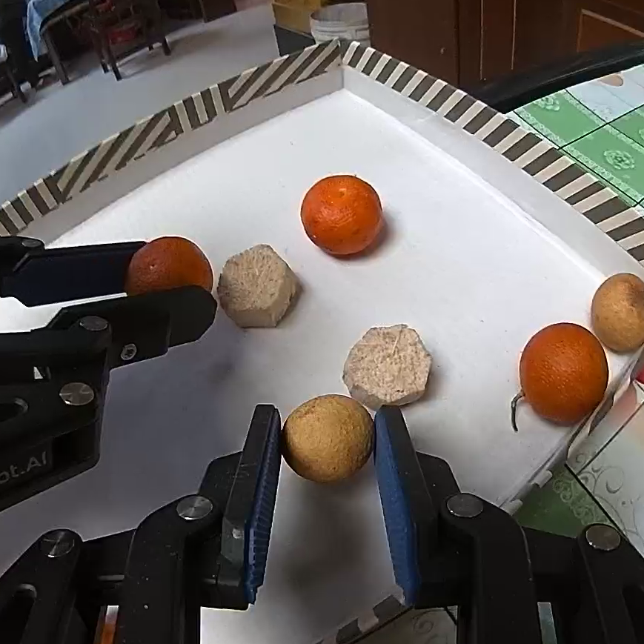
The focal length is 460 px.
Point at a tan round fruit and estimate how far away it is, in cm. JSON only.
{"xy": [329, 431], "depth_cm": 11.0}
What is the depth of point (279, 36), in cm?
203.0
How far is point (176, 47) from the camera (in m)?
2.648
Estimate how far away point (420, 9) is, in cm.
116.8
